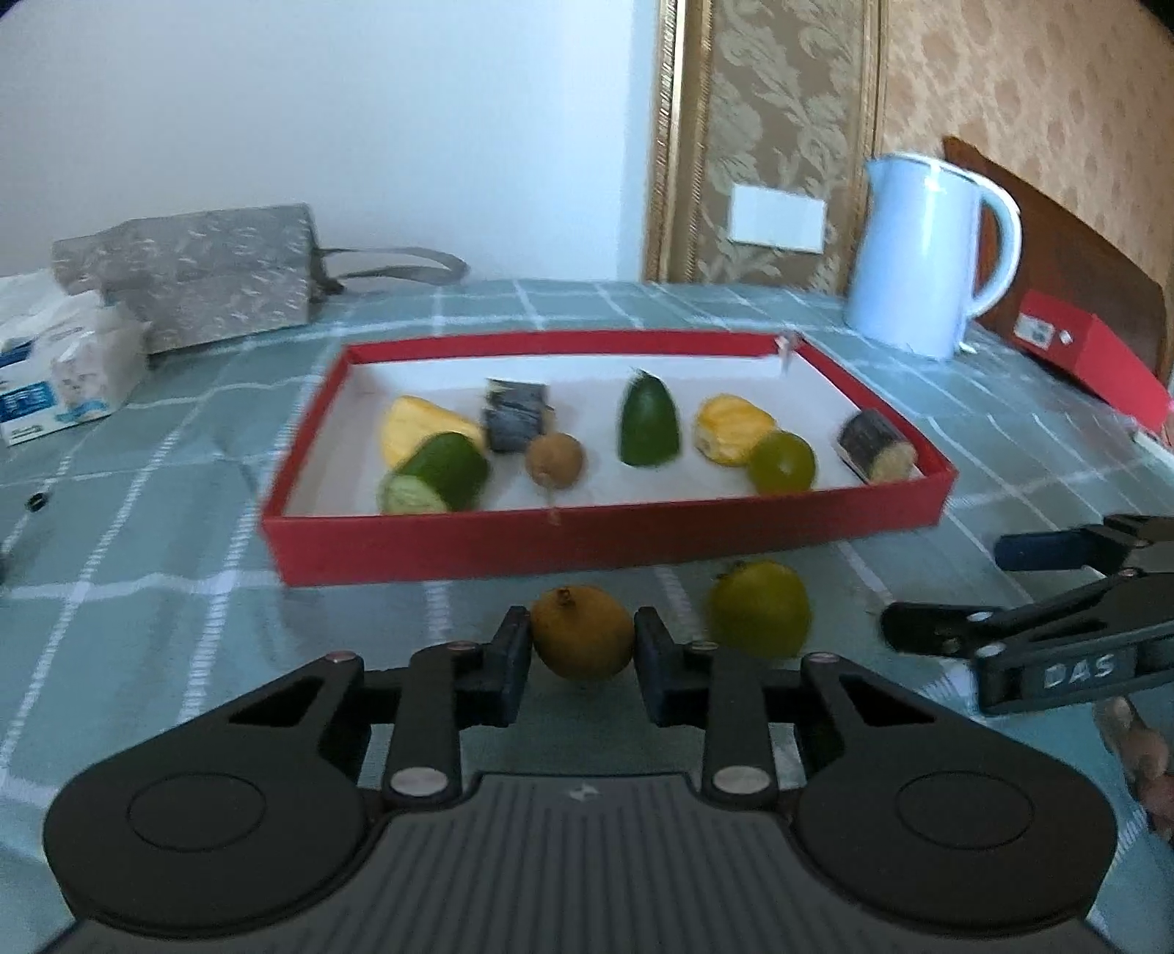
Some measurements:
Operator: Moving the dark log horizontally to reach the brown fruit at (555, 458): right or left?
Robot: Left.
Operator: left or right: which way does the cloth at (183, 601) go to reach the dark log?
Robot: Right.
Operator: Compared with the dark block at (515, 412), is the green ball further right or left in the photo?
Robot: Right.
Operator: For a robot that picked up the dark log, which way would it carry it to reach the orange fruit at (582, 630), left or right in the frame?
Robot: Left.
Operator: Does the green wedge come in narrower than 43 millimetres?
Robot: Yes.
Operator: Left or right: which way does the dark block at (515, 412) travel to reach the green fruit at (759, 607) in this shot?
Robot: Right.
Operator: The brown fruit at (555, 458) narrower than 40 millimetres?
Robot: Yes.
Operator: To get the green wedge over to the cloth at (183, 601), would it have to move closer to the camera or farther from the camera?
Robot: Closer.
